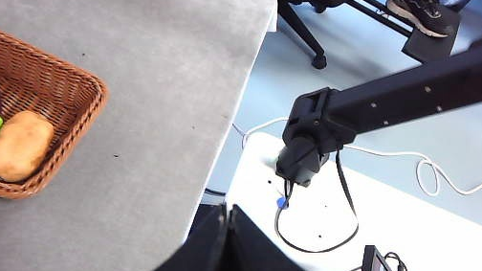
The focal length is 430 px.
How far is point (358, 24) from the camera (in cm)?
214.7
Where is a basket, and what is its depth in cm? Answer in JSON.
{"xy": [39, 82], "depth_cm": 58.9}
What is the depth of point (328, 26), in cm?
207.3
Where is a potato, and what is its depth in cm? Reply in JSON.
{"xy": [17, 151], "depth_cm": 49.3}
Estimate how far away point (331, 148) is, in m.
0.566
